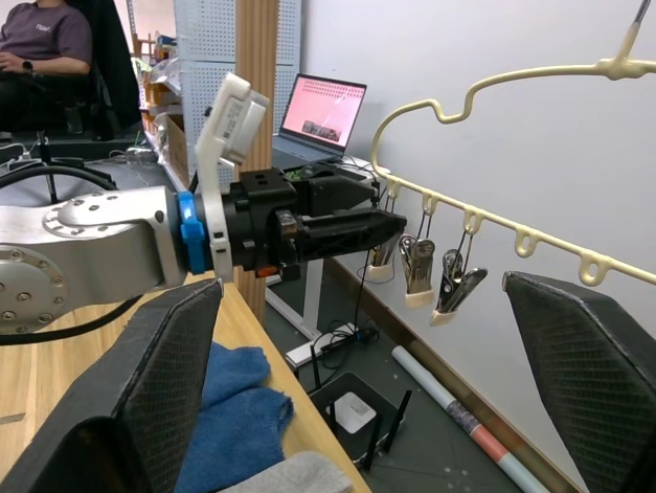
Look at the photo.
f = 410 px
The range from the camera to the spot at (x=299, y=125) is 139.0 cm.
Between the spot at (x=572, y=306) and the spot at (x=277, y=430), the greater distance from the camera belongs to the spot at (x=277, y=430).
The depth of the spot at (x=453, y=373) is 119.8 cm.
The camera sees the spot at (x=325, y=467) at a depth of 36.0 cm.
